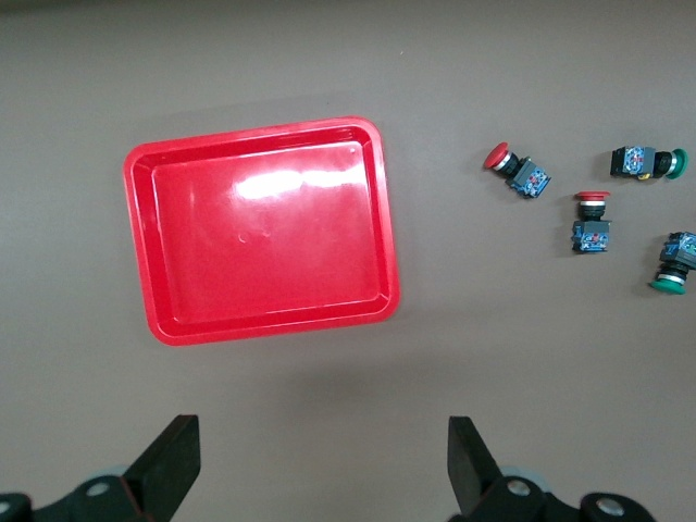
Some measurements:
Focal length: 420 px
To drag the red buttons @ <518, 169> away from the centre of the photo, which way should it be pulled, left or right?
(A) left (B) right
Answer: B
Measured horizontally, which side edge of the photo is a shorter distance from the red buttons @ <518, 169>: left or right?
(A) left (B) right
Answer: B
